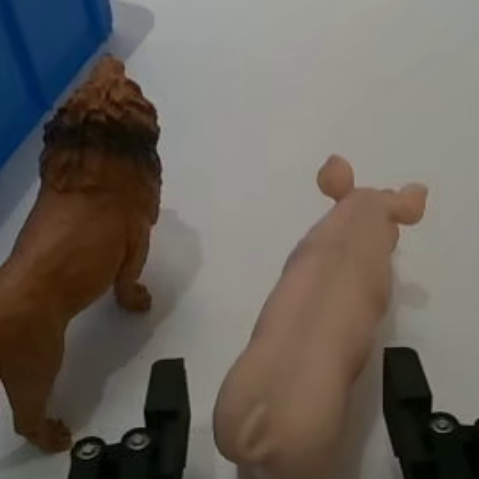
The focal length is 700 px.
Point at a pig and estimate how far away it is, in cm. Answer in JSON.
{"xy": [287, 390], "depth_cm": 15.2}
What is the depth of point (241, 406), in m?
0.15
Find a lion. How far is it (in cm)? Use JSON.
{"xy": [81, 248], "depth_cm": 17.4}
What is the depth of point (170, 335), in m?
0.21
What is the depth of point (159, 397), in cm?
15.8
